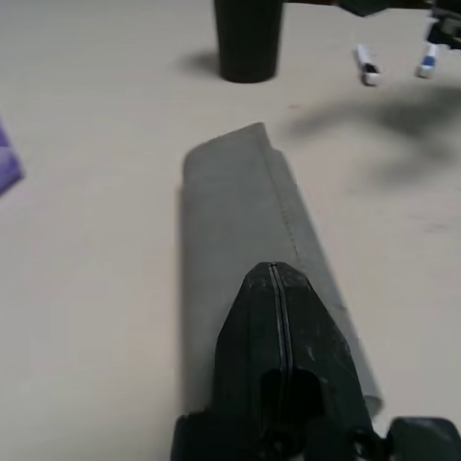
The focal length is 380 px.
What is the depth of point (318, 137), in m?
0.289
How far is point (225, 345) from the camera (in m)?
0.088
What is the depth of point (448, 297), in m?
0.172
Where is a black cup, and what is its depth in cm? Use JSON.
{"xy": [247, 23], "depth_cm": 33.6}
